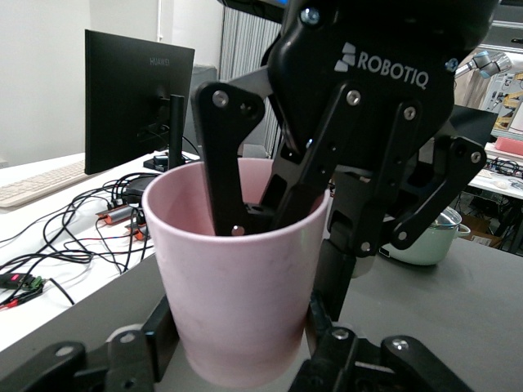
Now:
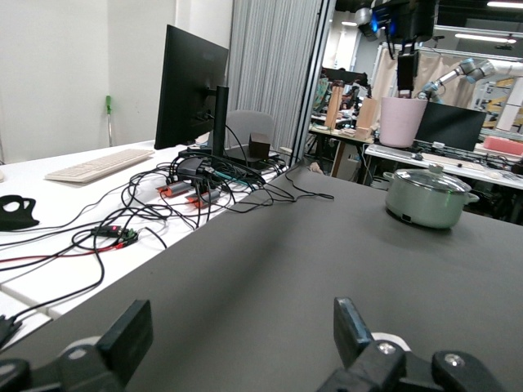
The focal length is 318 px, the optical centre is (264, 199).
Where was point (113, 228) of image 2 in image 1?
[13, 277]
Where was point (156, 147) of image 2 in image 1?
[86, 171]
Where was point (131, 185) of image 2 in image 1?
[70, 210]
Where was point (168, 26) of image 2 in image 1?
[86, 31]
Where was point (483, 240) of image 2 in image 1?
[473, 281]
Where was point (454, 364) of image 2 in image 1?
on the gripper
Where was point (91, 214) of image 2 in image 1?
[1, 253]
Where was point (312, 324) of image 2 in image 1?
out of view
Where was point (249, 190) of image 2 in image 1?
hidden
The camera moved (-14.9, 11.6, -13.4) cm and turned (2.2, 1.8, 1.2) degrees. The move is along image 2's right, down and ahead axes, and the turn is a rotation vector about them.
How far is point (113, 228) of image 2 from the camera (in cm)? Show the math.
Same point in image 1: (13, 277)
Lens distortion: small
With the camera's turn undone = (13, 277) rotated by (-2.2, -1.8, -1.2) degrees = (-5, 298)
Parallax in x = -5 - 113 = -118 px
Pixels from centre = -5 - 264 = -269 px
Depth = (focal length * move right - pixels from centre * move ahead) / parallax = (318 * (-14.9) - (-269) * (-13.4)) / (-118) = (-4738.2 - 3604.6) / (-118) = -8342.8 / (-118) = 70.7 cm
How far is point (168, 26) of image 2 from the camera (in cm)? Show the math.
Same point in image 1: (86, 31)
Lens distortion: small
With the camera's turn undone = (86, 31) rotated by (-2.2, -1.8, -1.2) degrees = (73, 47)
Parallax in x = 73 - 168 = -95 px
Pixels from centre = 73 - 264 = -191 px
Depth = (focal length * move right - pixels from centre * move ahead) / parallax = (318 * (-14.9) - (-191) * (-13.4)) / (-95) = (-4738.2 - 2559.4) / (-95) = -7297.6 / (-95) = 76.8 cm
